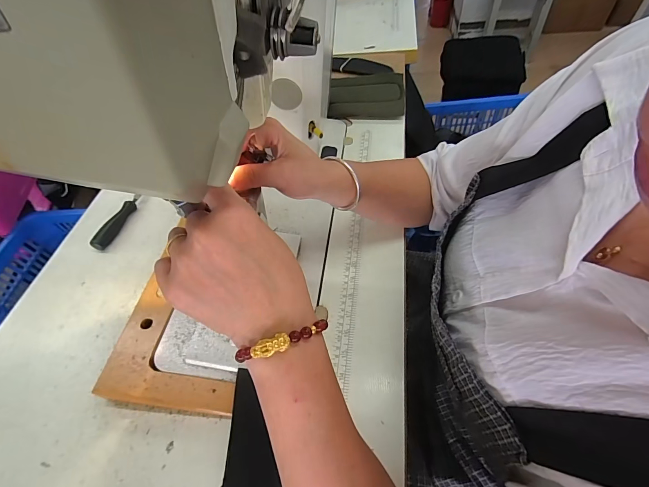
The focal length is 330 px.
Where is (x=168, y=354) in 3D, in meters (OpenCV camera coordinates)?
(-0.183, 0.130, 0.384)

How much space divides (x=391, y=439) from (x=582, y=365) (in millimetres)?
206

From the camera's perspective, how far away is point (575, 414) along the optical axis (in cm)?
18.9

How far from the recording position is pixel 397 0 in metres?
1.017

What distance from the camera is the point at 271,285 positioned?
21.4cm

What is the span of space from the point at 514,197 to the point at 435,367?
0.349 m

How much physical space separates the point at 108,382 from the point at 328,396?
0.958ft

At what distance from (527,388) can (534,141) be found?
199 millimetres

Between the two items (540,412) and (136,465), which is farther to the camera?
(136,465)

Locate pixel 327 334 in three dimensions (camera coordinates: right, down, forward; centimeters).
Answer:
(0.4, 11.3, 40.6)

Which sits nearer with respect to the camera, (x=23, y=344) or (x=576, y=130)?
(x=576, y=130)

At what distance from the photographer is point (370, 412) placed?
34.9cm

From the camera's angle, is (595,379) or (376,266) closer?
(595,379)

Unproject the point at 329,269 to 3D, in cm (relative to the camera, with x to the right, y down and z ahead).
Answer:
(0.7, 3.6, 46.3)

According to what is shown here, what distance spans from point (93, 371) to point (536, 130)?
544mm

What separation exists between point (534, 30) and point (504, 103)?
1558 millimetres

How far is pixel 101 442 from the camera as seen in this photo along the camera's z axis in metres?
0.357

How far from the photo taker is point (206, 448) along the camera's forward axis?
0.342 m

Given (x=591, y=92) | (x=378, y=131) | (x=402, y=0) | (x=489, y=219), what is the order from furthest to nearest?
(x=402, y=0) → (x=378, y=131) → (x=489, y=219) → (x=591, y=92)

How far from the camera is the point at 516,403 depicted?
0.225 m

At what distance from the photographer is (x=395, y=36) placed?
89.2cm

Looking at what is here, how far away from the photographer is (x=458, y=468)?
42.3 cm

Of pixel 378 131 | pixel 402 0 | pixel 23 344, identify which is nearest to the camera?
pixel 23 344
